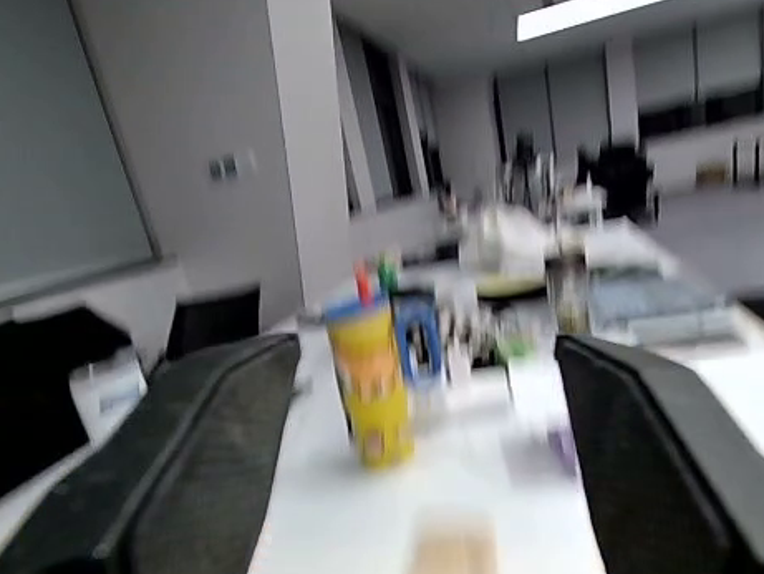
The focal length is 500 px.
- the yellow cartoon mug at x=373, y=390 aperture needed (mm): 76
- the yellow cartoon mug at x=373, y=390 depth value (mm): 600
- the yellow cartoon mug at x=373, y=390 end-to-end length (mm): 208
